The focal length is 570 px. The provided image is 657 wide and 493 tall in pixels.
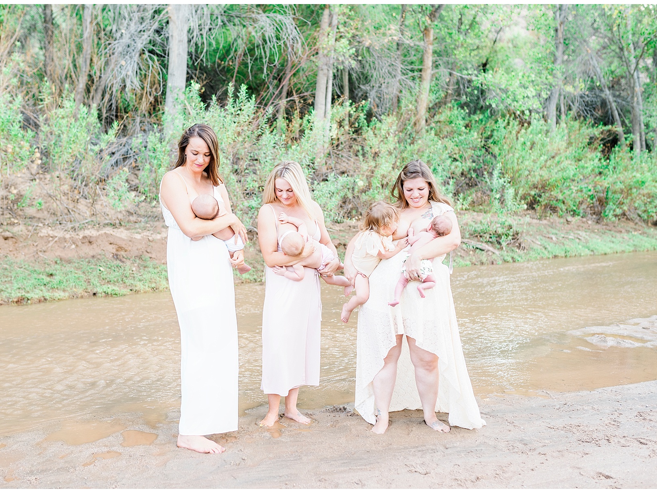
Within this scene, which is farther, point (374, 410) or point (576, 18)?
point (576, 18)

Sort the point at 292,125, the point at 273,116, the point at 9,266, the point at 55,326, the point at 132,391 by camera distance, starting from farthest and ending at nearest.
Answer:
the point at 273,116
the point at 292,125
the point at 9,266
the point at 55,326
the point at 132,391

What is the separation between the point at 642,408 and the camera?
4148 millimetres

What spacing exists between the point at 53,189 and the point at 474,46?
14.4m

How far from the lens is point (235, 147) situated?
37.0 feet

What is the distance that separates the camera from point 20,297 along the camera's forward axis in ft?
29.0

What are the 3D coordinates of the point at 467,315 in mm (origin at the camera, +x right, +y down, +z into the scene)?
(1934, 963, 7930)

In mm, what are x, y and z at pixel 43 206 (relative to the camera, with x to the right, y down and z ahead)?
(-5599, -793, 10971)

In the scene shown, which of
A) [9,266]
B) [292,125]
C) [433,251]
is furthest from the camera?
[292,125]

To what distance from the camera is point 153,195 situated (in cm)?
1143

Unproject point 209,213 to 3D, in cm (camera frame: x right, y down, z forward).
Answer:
(-75, -21, 354)

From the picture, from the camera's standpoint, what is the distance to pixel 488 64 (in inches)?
794

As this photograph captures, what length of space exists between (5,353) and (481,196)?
1426 centimetres

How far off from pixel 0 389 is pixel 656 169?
2078cm

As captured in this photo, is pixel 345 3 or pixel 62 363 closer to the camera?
pixel 62 363

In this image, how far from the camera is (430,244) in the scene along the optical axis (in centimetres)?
372

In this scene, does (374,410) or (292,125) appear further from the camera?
(292,125)

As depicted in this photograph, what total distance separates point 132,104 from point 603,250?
13.2 m

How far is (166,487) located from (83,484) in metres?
0.47

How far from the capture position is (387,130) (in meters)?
14.7

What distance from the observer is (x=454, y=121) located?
17768 millimetres

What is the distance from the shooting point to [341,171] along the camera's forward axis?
14037mm

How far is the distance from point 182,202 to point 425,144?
13140 mm
